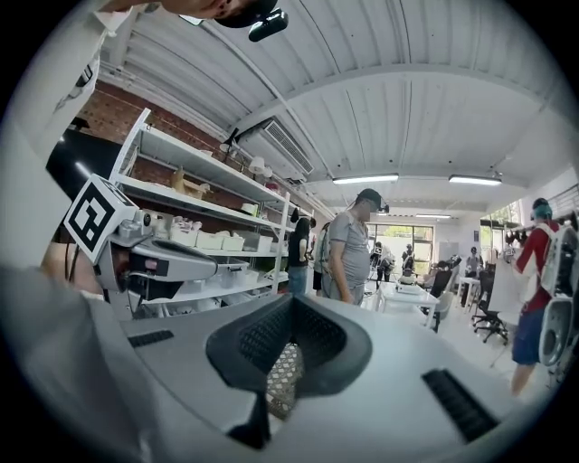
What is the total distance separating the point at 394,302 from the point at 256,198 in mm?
2323

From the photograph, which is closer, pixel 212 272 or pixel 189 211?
pixel 212 272

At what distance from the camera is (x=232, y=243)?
1318 millimetres

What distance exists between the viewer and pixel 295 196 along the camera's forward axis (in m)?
3.357

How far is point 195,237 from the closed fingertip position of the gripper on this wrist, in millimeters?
1282

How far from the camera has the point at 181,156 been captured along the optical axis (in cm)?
99.2

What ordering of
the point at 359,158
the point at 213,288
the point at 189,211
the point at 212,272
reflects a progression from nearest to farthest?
the point at 212,272 → the point at 213,288 → the point at 189,211 → the point at 359,158

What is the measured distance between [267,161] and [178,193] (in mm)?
1703

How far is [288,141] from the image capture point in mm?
1792

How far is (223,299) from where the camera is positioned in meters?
1.516

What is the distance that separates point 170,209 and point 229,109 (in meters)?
1.567

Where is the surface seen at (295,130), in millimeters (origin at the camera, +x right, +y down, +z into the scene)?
(26, -1521, 1854)

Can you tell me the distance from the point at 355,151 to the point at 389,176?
73.3 centimetres

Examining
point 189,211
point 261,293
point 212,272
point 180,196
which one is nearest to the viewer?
point 212,272

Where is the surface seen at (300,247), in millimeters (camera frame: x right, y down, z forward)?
(94, 255, 1775)

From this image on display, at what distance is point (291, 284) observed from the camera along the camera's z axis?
5.821 feet

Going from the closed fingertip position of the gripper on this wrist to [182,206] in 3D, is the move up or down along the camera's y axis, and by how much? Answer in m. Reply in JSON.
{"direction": "up", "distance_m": 0.305}

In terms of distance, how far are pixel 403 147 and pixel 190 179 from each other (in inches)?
121.58

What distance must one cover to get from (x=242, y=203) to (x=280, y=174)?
3.523 feet

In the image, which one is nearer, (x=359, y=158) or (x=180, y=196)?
(x=180, y=196)

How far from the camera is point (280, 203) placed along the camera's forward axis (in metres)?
2.259

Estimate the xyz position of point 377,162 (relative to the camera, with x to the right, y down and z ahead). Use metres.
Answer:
(1.586, -1.244, 2.183)

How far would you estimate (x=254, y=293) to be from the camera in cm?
165.4

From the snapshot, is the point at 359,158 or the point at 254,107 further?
the point at 359,158

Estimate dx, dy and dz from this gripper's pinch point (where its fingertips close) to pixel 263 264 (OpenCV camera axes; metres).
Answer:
(-0.581, 0.663, 2.469)

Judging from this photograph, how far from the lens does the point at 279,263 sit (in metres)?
2.010

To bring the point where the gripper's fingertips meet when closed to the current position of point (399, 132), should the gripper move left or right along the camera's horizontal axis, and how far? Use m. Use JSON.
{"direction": "right", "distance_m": 1.501}
